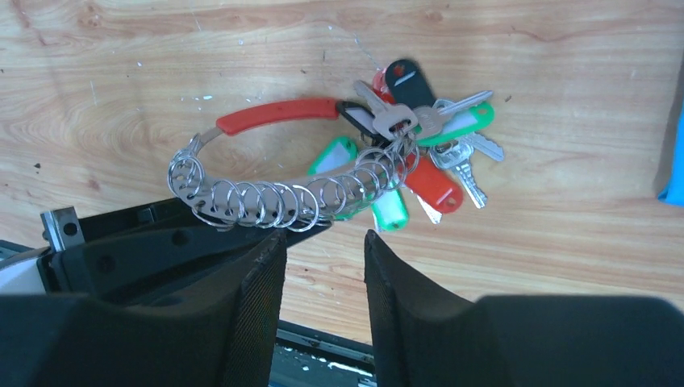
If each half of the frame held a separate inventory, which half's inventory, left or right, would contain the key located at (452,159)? Right.
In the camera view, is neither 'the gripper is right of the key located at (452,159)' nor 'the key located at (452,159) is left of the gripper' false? No.
